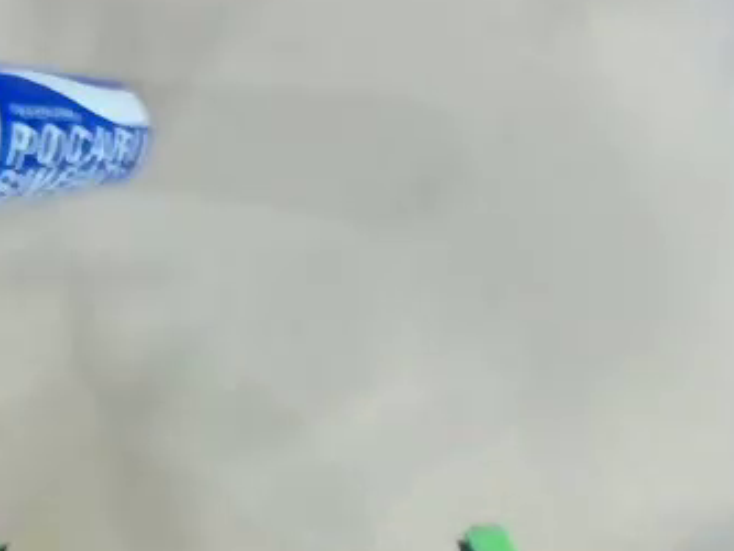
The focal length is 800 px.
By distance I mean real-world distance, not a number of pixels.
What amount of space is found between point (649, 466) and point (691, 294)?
80 millimetres

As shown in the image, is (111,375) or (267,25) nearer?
(267,25)

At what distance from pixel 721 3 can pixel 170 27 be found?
0.247 metres

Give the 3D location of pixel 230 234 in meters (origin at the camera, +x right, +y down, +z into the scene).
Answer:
(-0.061, -0.019, 0.357)

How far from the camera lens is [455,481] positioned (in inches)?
14.17

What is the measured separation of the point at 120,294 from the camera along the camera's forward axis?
36.8 centimetres

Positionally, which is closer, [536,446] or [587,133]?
[587,133]

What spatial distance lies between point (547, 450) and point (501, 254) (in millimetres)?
91

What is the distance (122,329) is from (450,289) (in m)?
0.156

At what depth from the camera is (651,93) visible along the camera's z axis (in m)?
0.325

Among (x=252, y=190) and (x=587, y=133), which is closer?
(x=587, y=133)

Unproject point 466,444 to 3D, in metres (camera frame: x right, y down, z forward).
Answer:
(0.046, 0.075, 0.357)

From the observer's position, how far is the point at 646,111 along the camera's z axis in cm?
32.6

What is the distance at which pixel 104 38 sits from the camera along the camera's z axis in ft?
1.151

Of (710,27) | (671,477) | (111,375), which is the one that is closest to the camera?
(710,27)

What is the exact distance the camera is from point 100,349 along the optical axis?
37.3 cm

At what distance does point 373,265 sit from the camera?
351mm

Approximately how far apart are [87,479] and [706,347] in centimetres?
30.9

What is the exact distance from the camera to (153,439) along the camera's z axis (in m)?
0.376

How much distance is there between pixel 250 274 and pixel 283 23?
114mm

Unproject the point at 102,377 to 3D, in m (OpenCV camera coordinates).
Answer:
(-0.129, 0.050, 0.375)

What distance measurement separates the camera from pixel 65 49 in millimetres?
354

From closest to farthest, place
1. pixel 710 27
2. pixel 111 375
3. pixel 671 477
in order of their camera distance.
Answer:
pixel 710 27 → pixel 671 477 → pixel 111 375
